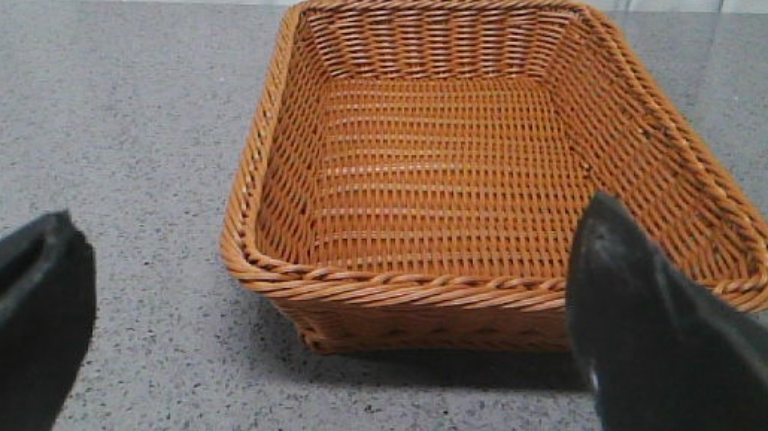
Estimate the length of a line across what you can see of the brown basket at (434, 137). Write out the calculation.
True size ≈ 24.3 cm
Edges: (238, 176), (724, 169)
Size in pixels = √((724 - 238)² + (176 - 169)²) = 486 px
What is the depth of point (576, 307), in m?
0.101
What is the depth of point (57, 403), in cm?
9.0
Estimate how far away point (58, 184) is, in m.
0.470
